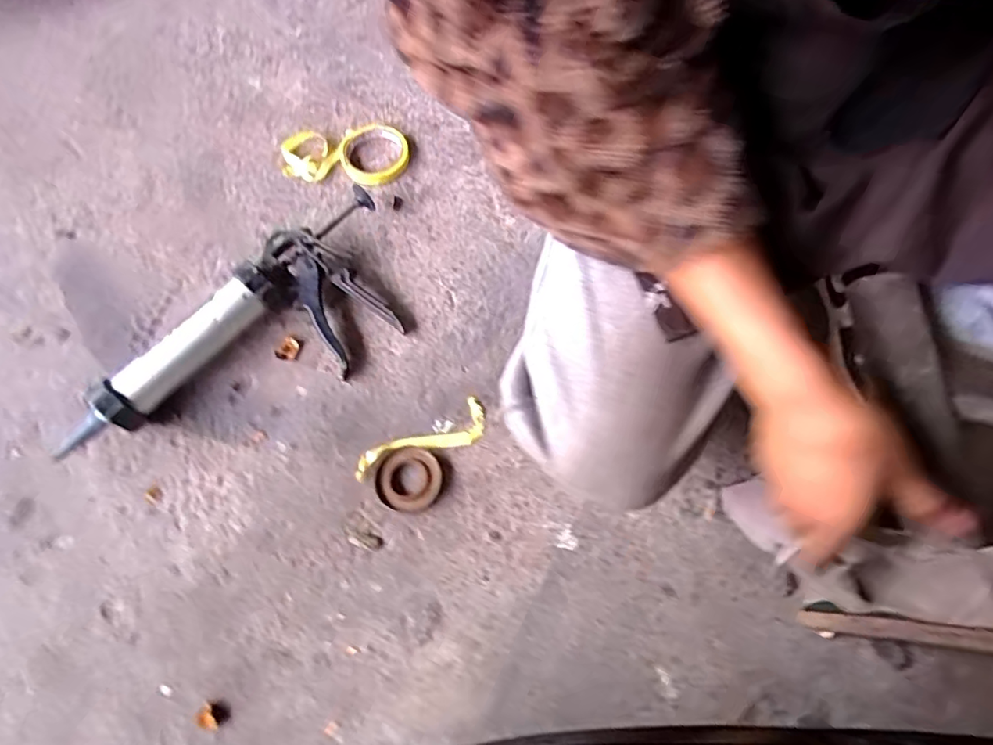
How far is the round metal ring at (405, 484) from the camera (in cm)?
63.6
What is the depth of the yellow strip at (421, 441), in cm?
65.4
